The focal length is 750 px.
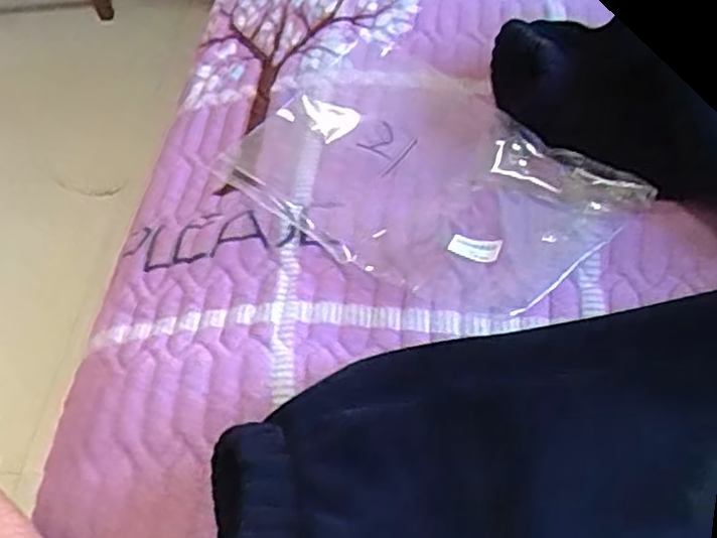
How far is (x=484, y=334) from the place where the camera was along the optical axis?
0.443 metres

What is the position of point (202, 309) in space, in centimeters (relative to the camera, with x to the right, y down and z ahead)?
(-10.1, 2.6, 48.9)

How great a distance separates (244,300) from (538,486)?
216mm

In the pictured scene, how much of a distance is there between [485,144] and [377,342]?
162 mm

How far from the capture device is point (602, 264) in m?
0.469

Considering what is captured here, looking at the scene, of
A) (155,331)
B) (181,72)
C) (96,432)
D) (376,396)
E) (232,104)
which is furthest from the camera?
(181,72)

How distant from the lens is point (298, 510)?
330 mm

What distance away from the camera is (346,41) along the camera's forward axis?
615 millimetres

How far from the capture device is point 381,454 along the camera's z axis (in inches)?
14.35

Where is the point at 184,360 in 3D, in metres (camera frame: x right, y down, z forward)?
(-0.104, 0.055, 0.454)

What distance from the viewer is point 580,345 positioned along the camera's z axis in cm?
43.2

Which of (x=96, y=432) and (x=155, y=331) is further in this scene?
(x=155, y=331)

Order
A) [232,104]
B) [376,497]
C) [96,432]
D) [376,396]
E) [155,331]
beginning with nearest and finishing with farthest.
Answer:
[376,497]
[376,396]
[96,432]
[155,331]
[232,104]

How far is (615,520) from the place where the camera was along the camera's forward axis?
1.231 feet

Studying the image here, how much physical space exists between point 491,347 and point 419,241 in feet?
0.267

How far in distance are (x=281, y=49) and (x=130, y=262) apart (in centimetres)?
22.5

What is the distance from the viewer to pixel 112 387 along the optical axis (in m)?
0.455

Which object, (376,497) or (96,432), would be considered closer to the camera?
(376,497)

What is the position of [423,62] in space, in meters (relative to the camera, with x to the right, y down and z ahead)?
(0.049, -0.157, 0.575)

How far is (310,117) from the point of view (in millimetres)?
531

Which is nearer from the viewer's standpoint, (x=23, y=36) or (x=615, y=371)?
(x=615, y=371)

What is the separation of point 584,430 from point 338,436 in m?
0.136

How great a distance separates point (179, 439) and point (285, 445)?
95 mm
